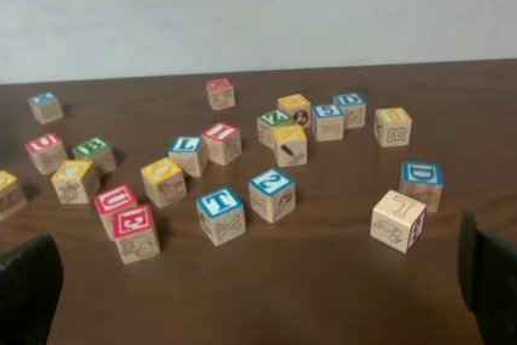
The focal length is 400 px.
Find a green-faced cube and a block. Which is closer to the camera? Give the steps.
Green-faced cube: at (276, 118), depth ~ 42.9 cm
Block: at (218, 206), depth ~ 31.7 cm
Compare the depths: 31.7 < 42.9
Answer: block
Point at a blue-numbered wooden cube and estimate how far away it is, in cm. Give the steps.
Pixel: (422, 173)
Opposite edges: (401, 183), (442, 188)
Apparent size = sqrt((442 - 401)**2 + (188 - 183)**2) = 41 px
Physical size ~ 3.2 cm
Distance from the camera = focal length * physical size / apparent size = 400 * 3.2 / 41 = 31.2 cm
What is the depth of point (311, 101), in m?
0.528
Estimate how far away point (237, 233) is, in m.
0.326
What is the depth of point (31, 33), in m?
0.610
